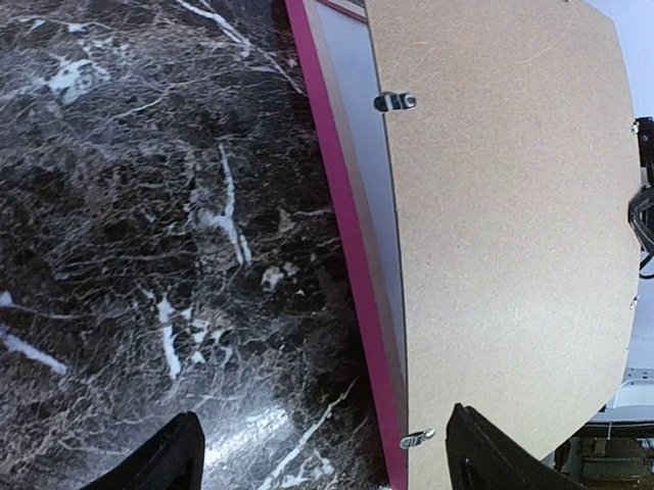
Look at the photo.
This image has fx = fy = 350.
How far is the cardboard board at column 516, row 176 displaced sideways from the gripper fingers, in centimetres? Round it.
Roughly 10 centimetres right for the cardboard board at column 516, row 176.
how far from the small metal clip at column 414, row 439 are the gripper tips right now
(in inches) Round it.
Looks like 4 inches.
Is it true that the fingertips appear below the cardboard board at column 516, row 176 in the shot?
Yes.
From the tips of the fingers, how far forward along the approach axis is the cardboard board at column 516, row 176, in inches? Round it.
Approx. 4 inches.
